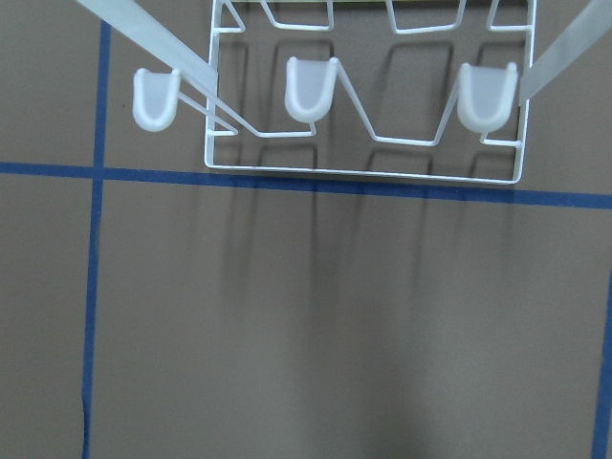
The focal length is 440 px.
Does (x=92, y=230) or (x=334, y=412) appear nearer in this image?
(x=334, y=412)

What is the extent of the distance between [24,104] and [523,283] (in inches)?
16.98

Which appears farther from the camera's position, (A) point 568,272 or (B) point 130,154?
(B) point 130,154

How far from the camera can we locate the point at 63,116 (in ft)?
1.24

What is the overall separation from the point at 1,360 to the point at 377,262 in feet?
1.15

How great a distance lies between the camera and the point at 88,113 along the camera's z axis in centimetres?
37.2

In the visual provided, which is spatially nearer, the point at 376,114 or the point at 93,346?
the point at 376,114

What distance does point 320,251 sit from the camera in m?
0.34

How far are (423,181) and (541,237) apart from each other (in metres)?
0.09

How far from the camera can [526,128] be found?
0.989ft

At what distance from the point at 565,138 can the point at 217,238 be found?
0.865 ft

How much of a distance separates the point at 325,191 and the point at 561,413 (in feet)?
0.75

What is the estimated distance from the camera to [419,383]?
32.7 cm

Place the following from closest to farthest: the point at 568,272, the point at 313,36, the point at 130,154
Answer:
the point at 568,272 → the point at 313,36 → the point at 130,154

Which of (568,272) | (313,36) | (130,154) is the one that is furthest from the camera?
(130,154)

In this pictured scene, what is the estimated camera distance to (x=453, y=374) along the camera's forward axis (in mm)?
322

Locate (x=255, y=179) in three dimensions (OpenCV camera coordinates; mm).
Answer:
(-40, -38, 345)

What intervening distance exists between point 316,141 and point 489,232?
0.14m

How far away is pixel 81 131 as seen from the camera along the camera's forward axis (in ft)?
1.23

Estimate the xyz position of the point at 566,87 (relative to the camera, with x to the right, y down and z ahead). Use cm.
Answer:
(17.7, -9.6, 30.2)

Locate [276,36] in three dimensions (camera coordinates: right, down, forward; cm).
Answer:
(-2.3, -14.5, 33.4)

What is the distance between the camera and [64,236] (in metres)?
0.38

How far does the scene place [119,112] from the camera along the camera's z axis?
0.37m
